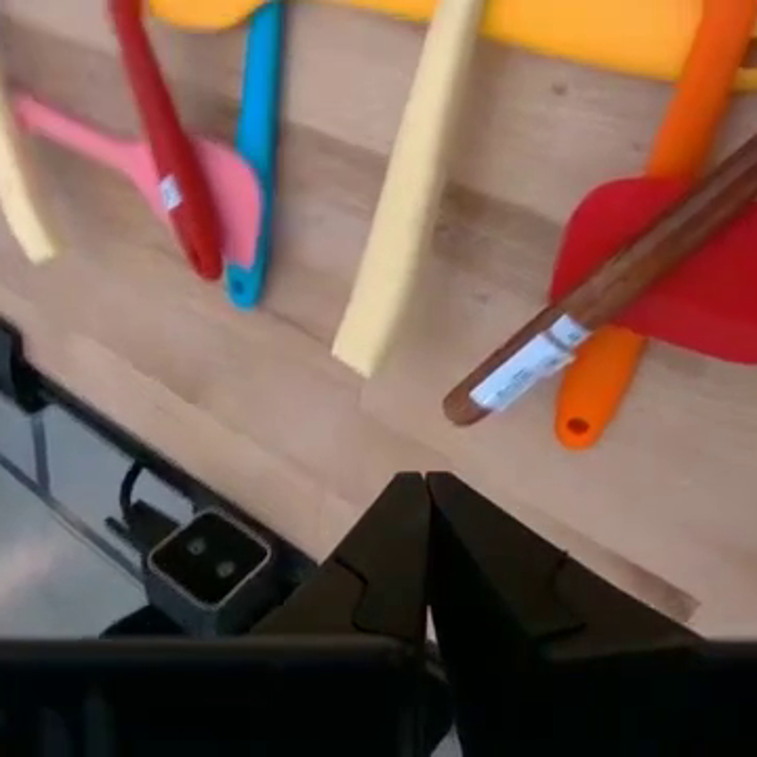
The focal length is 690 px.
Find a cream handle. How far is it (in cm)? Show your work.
Location: (415, 181)
Endpoints: (386, 176), (440, 193)
Size in pixels = √((440 − 386)² + (193 − 176)²) = 57 px
True size ≈ 1.6 cm
Distance from the camera = focal length × true size / size in pixels = 690 × 1.6 / 57 = 19.4 cm
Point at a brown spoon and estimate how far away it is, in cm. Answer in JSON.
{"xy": [568, 326], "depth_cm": 17.1}
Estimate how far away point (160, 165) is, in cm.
23.2
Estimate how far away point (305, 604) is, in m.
0.065
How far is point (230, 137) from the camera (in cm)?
24.3
